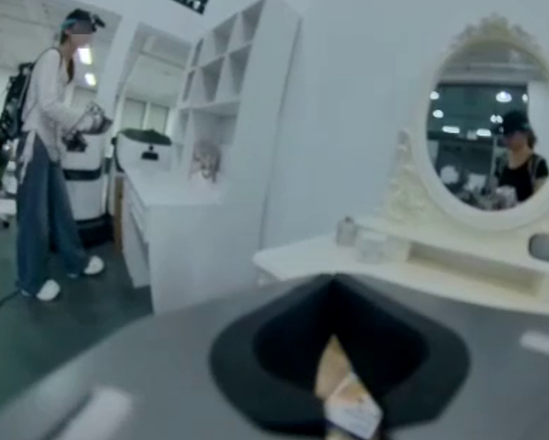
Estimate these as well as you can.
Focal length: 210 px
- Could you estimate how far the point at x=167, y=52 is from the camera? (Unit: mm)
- Looking through the camera, the point at x=167, y=52 is about 2545 mm away.
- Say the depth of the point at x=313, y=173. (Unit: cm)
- The camera is separated from the point at x=313, y=173 by 94.0 cm.
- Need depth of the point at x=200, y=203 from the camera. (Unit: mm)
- The camera sees the point at x=200, y=203 at a depth of 972 mm.
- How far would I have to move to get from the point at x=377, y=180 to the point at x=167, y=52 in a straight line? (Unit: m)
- Between the point at x=377, y=180 and the point at x=167, y=52, the distance is 3.554 m.
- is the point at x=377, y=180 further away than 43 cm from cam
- Yes.
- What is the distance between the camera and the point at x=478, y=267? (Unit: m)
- The distance between the lens and the point at x=478, y=267 is 0.455 m.
